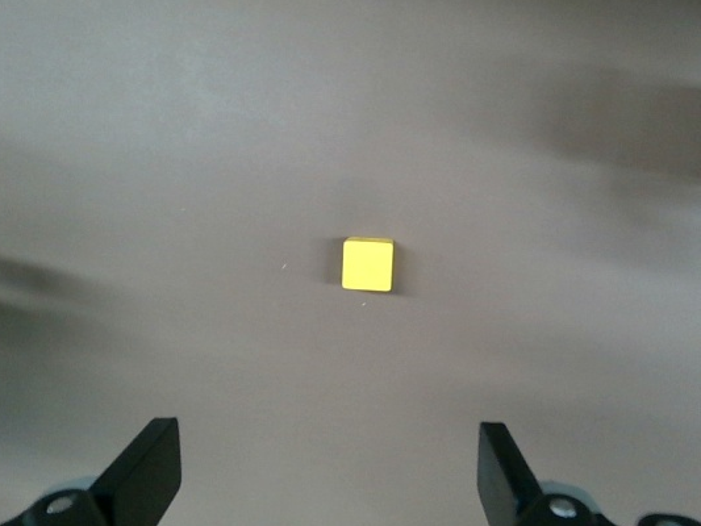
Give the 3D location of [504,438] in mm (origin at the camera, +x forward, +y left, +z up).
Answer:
(134, -41, -47)

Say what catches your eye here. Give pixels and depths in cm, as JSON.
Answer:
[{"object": "yellow block", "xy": [367, 264], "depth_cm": 52.0}]

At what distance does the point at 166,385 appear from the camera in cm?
61.0

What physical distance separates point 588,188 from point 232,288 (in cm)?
40.8

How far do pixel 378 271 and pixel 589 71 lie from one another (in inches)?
12.04

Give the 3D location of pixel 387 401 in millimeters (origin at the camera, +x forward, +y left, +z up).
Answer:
(587, -43, -159)

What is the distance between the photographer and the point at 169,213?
22.89 inches

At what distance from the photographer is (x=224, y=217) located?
576 mm

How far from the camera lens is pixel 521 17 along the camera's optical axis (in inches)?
20.35

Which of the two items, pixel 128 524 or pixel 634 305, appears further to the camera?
pixel 634 305

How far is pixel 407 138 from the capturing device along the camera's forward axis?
0.55 meters

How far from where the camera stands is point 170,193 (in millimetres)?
578

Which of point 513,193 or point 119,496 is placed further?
point 513,193

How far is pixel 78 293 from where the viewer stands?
60.5 centimetres

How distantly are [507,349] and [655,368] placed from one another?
165mm

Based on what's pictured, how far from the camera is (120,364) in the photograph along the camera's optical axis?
612mm

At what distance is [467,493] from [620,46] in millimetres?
522
